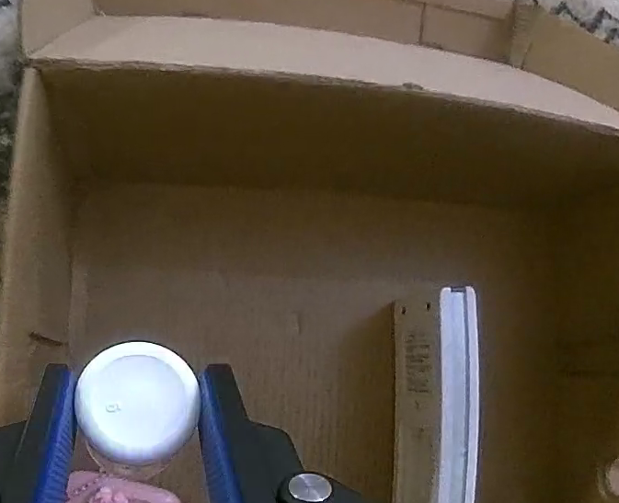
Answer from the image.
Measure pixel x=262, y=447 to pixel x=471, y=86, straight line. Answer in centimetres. 16.7 centimetres
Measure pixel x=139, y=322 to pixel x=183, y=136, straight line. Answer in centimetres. 8.9 centimetres
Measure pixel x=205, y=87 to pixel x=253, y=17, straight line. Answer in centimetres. 17.7 centimetres
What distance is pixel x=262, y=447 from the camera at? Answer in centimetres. 9.3 centimetres
